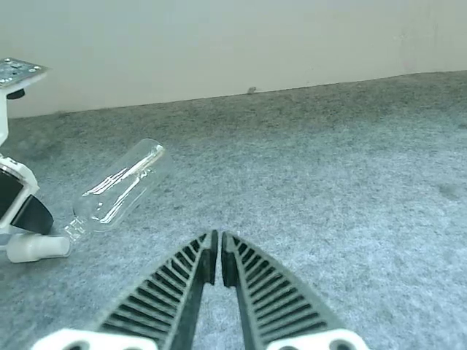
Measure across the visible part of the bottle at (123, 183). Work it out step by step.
Real span: about 13.6 cm
Opposite edges: (70, 238), (162, 145)
Span in pixels = sqrt((162 - 70)^2 + (238 - 145)^2) = 131 px
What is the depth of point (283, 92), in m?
0.433
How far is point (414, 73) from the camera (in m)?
0.433
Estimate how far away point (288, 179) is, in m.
0.304
